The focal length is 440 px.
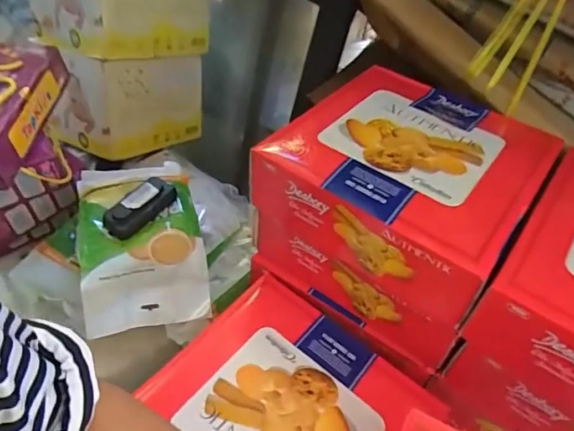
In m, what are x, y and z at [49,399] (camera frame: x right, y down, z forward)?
(-0.156, 0.121, 0.298)

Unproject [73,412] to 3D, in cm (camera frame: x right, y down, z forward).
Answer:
(-14.5, 13.4, 30.6)

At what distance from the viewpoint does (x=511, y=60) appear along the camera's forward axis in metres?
0.561

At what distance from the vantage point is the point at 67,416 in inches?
12.02

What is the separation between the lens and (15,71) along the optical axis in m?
0.629

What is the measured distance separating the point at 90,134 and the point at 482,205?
73.1 cm

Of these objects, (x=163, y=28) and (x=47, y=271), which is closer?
(x=47, y=271)

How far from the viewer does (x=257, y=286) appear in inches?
22.50

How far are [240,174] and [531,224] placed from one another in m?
0.856

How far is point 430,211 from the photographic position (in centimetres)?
42.4

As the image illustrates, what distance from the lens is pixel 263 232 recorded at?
0.581 m

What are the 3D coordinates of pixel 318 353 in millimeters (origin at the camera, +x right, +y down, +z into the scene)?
(37, 159, 510)

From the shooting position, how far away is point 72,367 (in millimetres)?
315

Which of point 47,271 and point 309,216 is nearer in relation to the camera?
point 309,216

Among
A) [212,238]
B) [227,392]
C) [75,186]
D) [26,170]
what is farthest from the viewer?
[212,238]

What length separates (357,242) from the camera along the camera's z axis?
46.1 centimetres

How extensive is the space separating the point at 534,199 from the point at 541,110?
0.883 feet

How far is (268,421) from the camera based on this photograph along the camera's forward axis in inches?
17.80

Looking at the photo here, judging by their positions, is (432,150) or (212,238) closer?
(432,150)

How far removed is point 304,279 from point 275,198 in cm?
11.7

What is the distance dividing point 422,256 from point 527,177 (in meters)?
0.170

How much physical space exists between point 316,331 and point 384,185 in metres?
0.198

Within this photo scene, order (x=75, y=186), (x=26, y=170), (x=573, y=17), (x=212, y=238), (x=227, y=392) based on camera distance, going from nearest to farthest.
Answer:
1. (x=227, y=392)
2. (x=573, y=17)
3. (x=26, y=170)
4. (x=75, y=186)
5. (x=212, y=238)
